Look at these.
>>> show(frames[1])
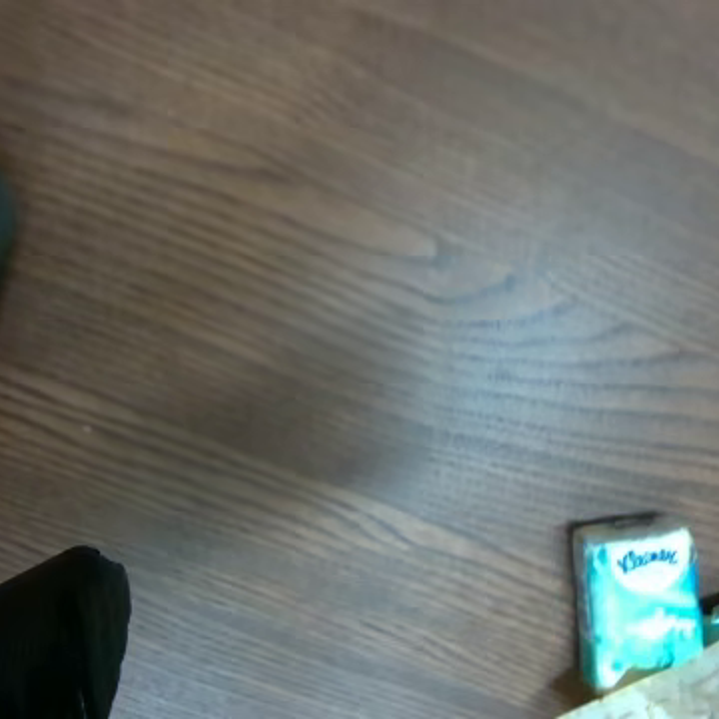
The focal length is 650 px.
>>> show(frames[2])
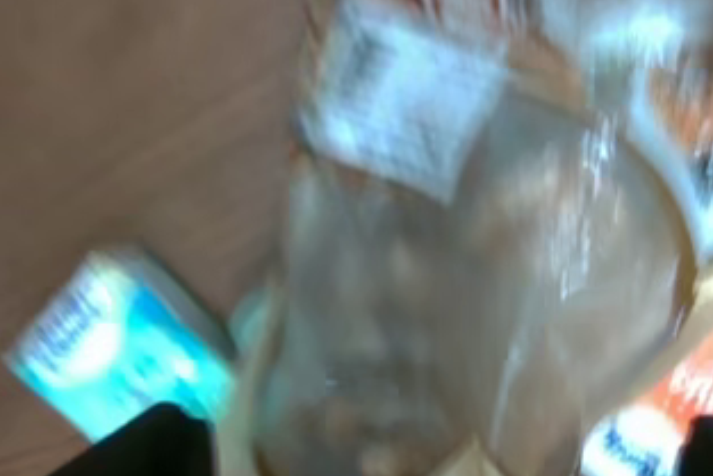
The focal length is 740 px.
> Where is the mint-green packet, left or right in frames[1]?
Right
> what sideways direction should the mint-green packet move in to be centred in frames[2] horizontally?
Right
